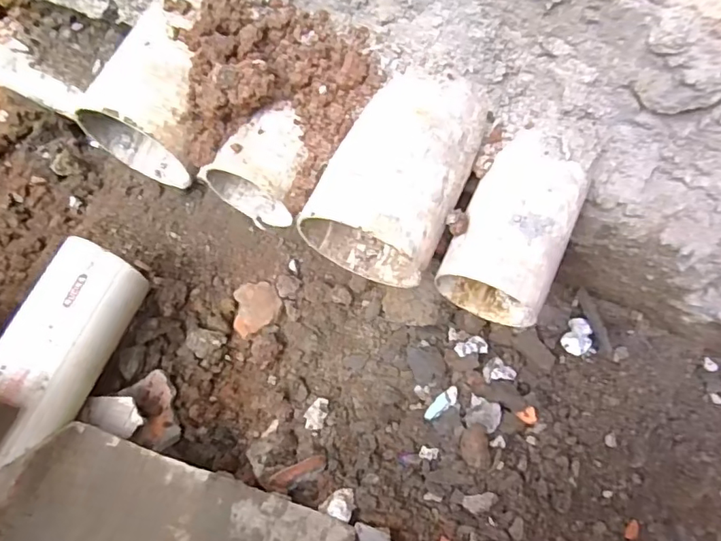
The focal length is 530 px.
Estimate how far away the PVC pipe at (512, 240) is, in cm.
46.7
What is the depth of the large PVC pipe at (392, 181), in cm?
47.1
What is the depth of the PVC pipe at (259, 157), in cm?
49.4
